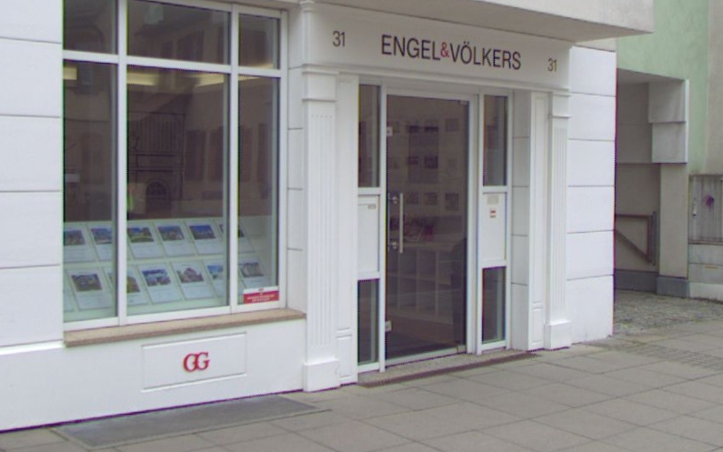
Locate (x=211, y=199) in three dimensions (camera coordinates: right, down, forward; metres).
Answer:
(-1.78, -0.30, 10.54)

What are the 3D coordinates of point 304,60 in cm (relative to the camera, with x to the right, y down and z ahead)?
(-40, -111, 625)

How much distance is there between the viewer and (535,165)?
796cm

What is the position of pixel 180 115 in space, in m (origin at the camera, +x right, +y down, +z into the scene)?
(-2.60, -1.54, 12.75)

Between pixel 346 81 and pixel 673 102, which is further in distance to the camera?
pixel 673 102

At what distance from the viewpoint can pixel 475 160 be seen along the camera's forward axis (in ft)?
25.5

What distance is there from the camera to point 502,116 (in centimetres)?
813

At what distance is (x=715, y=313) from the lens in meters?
10.3

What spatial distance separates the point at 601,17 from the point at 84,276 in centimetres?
432

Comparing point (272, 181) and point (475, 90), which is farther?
point (475, 90)

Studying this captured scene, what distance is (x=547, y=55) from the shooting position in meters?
7.92

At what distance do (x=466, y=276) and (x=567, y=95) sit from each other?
5.92ft

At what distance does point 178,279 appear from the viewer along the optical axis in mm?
6157

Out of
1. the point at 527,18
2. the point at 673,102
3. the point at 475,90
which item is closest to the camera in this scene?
the point at 527,18

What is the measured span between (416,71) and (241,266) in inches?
76.9

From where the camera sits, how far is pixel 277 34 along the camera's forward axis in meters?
6.33

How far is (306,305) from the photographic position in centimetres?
634

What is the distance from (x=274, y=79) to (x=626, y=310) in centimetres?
557

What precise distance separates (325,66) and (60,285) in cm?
234

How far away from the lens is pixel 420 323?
9.41 metres

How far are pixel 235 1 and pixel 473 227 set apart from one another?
2926 mm

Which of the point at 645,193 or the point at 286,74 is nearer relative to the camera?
the point at 286,74

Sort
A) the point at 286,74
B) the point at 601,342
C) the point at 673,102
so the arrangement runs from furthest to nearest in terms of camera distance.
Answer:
the point at 673,102 → the point at 601,342 → the point at 286,74
